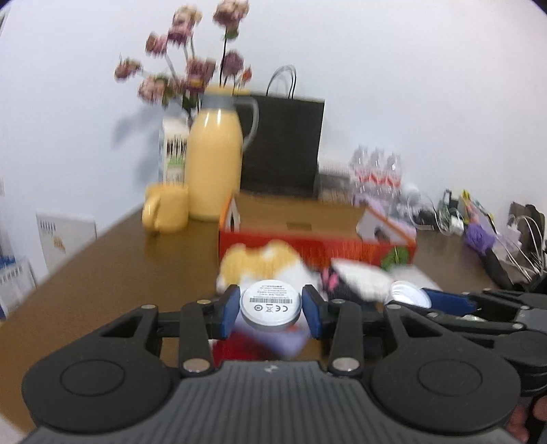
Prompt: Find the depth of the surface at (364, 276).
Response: Around 306 millimetres.

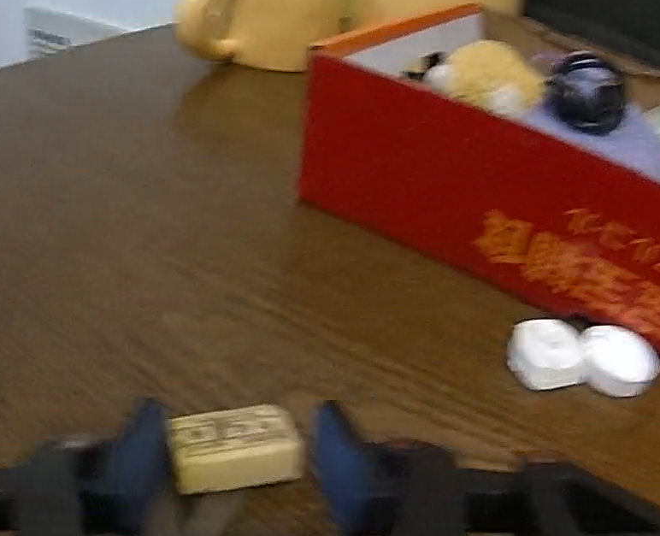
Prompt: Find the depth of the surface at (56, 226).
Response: Around 245 millimetres.

